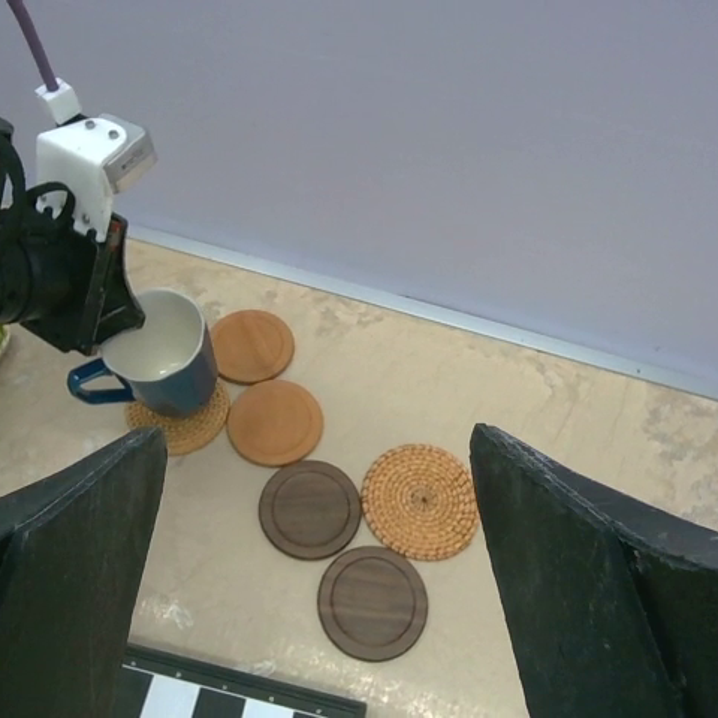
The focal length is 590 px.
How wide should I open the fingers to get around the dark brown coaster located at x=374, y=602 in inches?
3.5 inches

